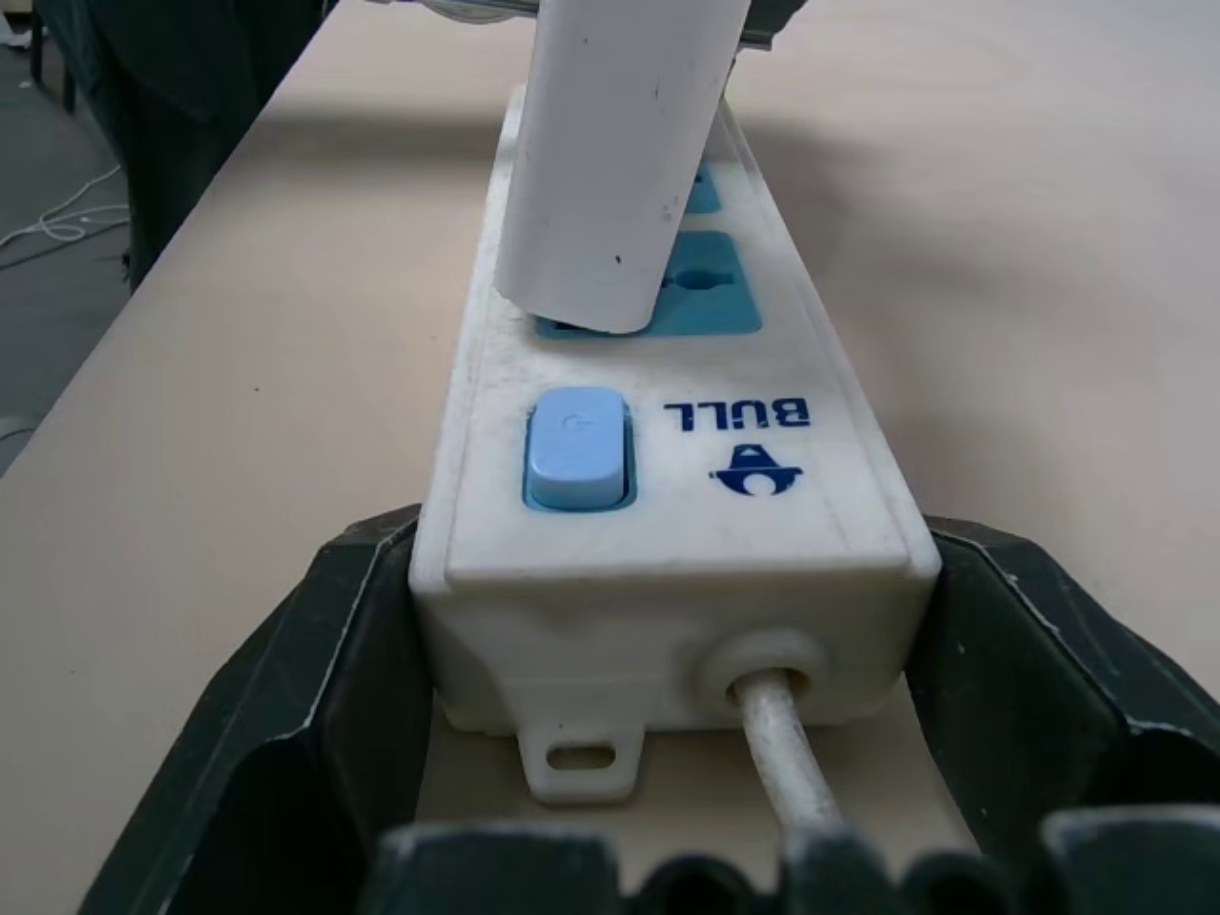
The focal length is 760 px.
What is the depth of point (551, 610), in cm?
7.8
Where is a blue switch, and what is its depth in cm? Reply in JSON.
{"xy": [578, 424], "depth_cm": 8.8}
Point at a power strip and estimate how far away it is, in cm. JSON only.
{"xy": [689, 525], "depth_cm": 8.1}
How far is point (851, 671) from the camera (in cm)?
8.6
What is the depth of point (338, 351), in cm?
16.8
